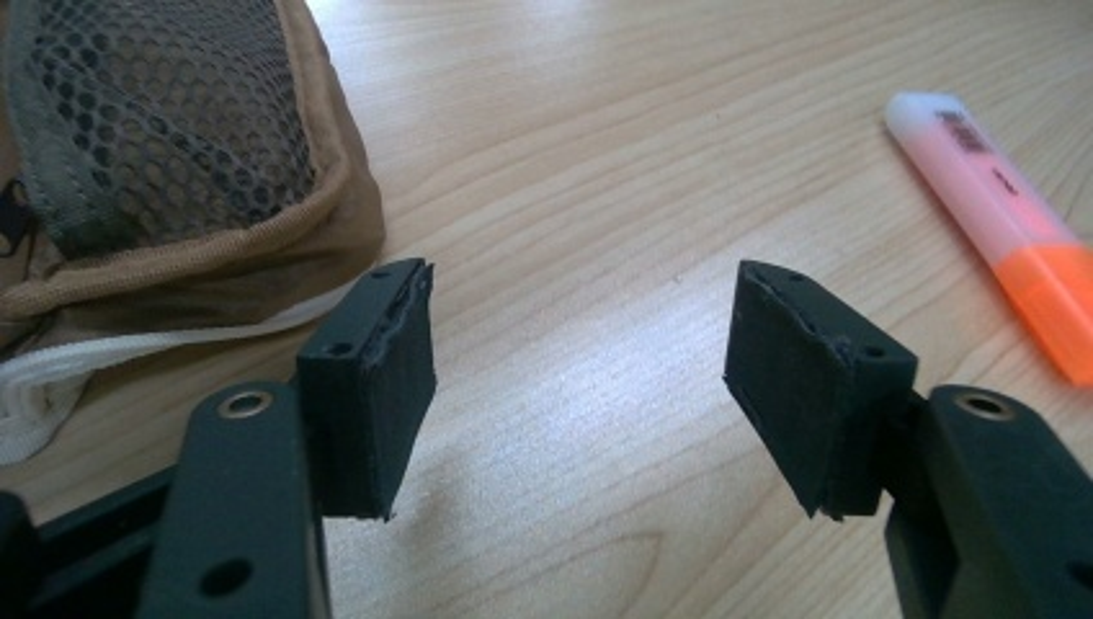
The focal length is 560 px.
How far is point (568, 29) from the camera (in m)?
0.241
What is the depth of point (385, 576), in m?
0.114
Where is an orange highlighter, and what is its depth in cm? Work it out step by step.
Pixel: (1037, 256)
Opposite edges: (980, 250), (1045, 204)
Span in pixels = sqrt((1045 - 980)^2 + (250 - 204)^2) = 80 px
Physical span: about 2.4 cm
Depth = focal length * physical span / span in pixels = 560 * 2.4 / 80 = 16.8 cm
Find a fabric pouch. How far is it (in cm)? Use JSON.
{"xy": [192, 212], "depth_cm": 10.4}
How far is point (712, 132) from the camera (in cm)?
20.6
